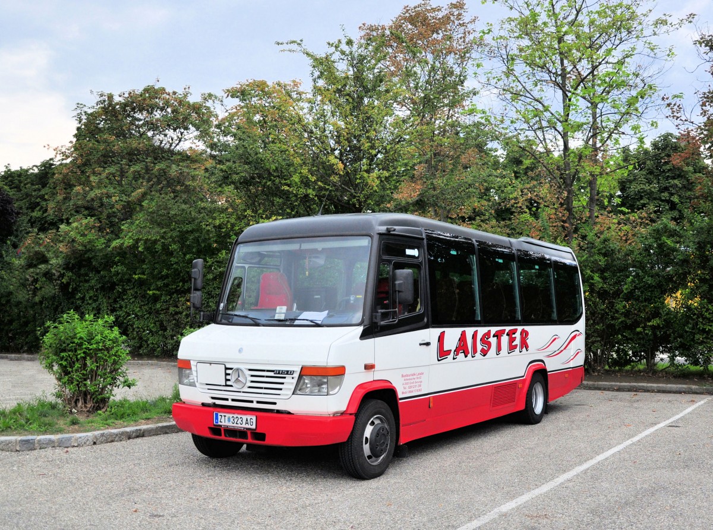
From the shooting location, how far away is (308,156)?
19422 mm

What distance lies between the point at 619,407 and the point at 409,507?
7651 millimetres

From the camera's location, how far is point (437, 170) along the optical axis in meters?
25.9

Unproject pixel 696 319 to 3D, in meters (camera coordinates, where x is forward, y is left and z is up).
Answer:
(15.16, -7.48, -1.19)

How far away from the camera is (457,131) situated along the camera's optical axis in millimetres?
25500

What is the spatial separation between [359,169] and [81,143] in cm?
1856

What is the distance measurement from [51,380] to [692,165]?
1156 inches

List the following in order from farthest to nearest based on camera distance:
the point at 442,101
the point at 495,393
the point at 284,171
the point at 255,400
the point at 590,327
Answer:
the point at 442,101 → the point at 284,171 → the point at 590,327 → the point at 495,393 → the point at 255,400

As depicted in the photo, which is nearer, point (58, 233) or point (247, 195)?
point (247, 195)

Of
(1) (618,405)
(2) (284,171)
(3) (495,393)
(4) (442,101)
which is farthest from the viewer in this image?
(4) (442,101)

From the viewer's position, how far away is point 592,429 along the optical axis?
396 inches

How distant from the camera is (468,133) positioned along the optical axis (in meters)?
22.7

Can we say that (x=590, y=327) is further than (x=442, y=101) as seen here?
No

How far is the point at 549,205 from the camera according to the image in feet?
96.9

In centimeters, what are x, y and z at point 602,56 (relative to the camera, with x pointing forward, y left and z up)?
(1788, -638, 541)

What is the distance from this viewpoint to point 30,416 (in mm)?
9367

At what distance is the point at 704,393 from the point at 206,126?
25758 mm

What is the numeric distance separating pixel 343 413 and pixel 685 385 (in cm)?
1062

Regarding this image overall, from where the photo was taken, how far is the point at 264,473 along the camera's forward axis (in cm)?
729

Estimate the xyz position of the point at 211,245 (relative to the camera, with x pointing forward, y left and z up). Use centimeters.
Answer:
(1975, 416, 55)

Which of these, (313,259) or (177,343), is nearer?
(313,259)

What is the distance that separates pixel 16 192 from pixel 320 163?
33066 millimetres

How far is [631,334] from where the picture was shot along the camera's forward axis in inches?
635
